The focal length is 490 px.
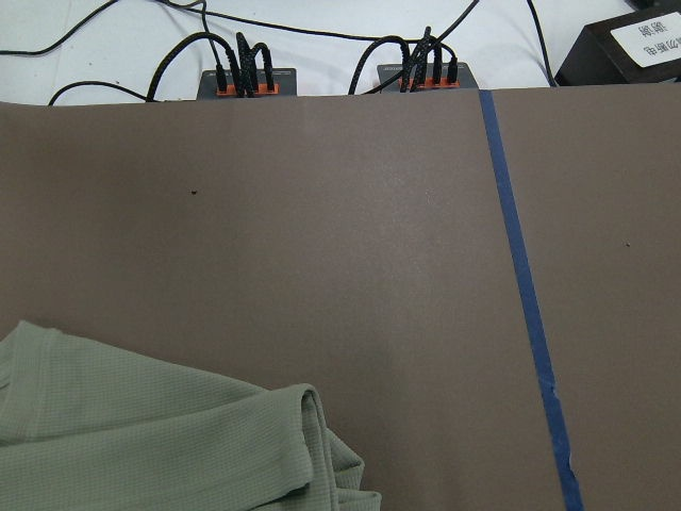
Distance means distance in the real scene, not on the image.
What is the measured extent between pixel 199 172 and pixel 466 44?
352 mm

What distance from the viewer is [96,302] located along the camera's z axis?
30.5 centimetres

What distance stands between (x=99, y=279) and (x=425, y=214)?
8.51 inches

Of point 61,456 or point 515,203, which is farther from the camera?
point 515,203

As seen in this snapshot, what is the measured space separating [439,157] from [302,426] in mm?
207

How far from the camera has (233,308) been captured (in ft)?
1.004

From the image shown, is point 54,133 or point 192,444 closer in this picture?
point 192,444

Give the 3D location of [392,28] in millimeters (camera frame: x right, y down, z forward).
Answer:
(56, -251, 546)

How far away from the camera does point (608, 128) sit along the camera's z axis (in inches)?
14.60

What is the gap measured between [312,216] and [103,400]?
0.551ft

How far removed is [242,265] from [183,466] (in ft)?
0.398

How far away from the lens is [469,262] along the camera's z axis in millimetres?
324

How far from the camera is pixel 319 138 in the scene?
0.359 meters

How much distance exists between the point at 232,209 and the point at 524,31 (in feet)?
1.360

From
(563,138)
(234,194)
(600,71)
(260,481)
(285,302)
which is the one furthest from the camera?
(600,71)

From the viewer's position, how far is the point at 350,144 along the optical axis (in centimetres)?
35.8

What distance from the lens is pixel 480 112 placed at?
373mm

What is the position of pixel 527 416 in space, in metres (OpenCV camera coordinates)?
(0.108, 0.095, 0.286)

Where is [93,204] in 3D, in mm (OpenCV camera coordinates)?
(-168, -33, 332)

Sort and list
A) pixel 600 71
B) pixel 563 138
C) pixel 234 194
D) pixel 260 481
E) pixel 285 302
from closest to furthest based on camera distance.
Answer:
1. pixel 260 481
2. pixel 285 302
3. pixel 234 194
4. pixel 563 138
5. pixel 600 71

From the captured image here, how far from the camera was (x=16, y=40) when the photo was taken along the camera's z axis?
52.7 centimetres

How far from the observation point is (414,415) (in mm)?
284

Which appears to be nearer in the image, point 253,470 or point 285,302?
point 253,470
